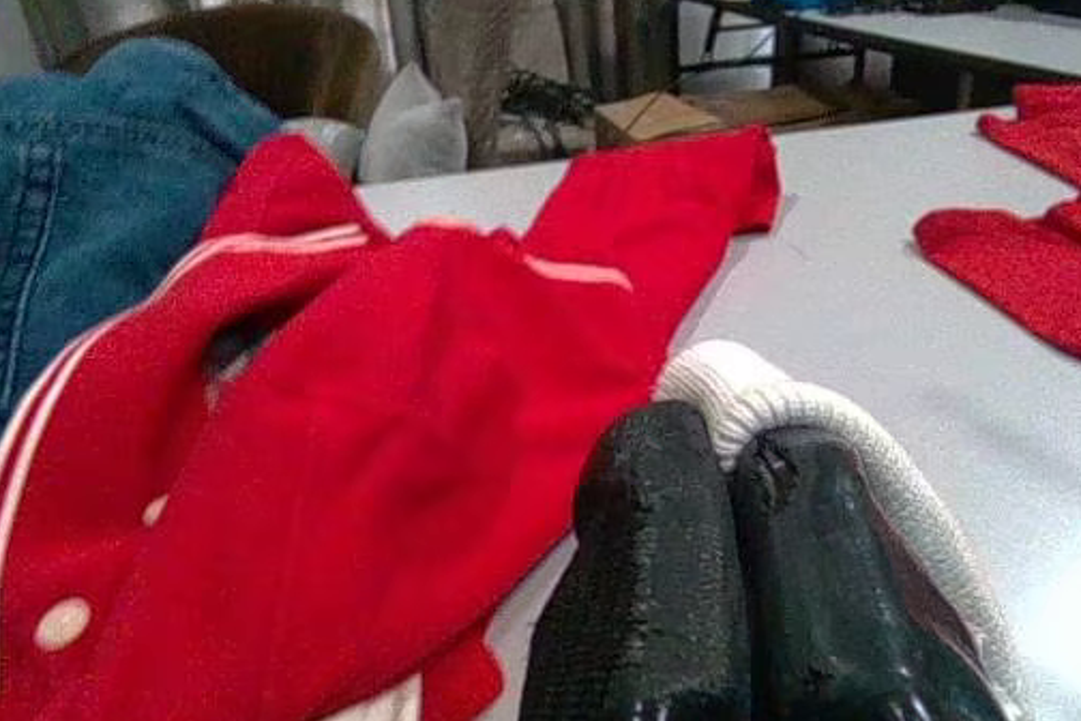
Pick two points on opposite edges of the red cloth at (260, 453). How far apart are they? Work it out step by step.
Actual size ≈ 14.9 cm
Edges: (72, 344), (502, 594)
Size in the image = √((502 − 72)² + (594 − 344)²) = 497 px
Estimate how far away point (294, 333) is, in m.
0.269
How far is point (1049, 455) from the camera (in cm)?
34.1
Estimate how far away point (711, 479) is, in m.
0.078
